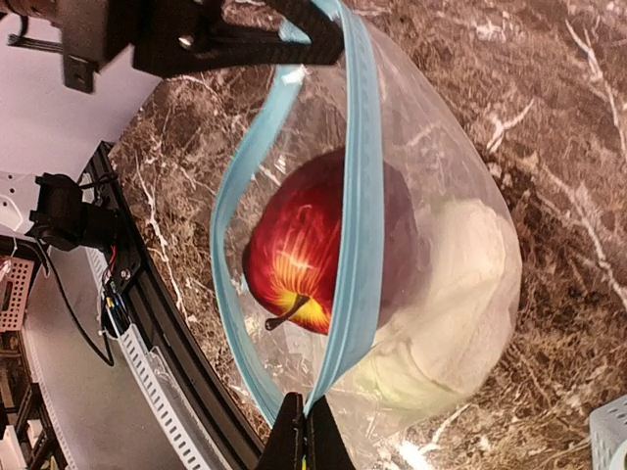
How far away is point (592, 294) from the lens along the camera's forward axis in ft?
0.629

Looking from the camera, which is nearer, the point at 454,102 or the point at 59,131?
the point at 454,102

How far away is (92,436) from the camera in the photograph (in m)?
0.416

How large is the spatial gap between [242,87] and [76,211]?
0.872 ft

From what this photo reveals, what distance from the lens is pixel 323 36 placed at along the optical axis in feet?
0.392

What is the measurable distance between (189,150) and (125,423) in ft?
1.298

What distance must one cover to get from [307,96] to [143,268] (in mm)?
298

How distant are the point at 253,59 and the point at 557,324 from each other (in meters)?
0.270

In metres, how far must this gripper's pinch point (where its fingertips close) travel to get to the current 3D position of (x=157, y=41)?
0.143

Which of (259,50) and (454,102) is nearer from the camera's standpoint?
(259,50)

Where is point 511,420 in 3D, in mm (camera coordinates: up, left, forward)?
(-145, -163, 201)

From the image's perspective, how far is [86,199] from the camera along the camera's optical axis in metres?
0.510

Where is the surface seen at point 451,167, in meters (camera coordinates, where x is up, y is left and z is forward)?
(0.055, -0.120, 0.252)

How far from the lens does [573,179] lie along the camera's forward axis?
213mm

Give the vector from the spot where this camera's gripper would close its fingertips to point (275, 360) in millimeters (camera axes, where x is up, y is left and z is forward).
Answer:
(-61, 26, 194)

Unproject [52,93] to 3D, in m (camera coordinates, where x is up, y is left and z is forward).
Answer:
(0.240, 0.426, 0.421)

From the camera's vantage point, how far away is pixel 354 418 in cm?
24.1

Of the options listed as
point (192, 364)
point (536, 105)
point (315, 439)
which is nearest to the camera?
point (315, 439)

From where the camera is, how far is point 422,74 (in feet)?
0.946

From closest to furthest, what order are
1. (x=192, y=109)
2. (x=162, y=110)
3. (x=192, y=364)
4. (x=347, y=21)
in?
1. (x=347, y=21)
2. (x=192, y=364)
3. (x=192, y=109)
4. (x=162, y=110)

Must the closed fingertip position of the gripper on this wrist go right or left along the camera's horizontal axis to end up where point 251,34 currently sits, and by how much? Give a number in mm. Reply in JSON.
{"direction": "left", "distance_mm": 24}

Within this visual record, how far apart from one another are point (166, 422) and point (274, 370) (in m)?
0.191

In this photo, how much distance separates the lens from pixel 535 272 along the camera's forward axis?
8.58 inches

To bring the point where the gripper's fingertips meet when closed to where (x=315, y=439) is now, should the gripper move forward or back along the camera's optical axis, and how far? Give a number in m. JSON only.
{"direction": "back", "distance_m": 0.026}

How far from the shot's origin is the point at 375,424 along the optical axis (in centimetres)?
23.8

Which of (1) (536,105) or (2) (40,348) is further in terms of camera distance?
(2) (40,348)

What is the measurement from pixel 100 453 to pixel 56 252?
40.2cm
